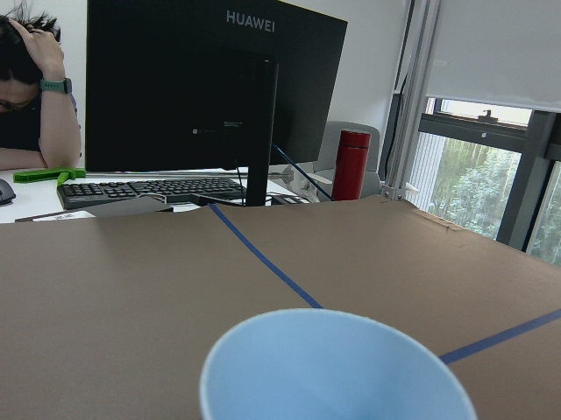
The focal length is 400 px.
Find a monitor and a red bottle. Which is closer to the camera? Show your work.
Monitor: at (210, 96), depth ≈ 70.5 cm
Red bottle: at (351, 164), depth ≈ 82.0 cm
Comparison: 70.5 < 82.0
Answer: monitor
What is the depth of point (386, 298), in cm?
42.5
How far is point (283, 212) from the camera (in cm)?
65.5
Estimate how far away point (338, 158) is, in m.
0.842
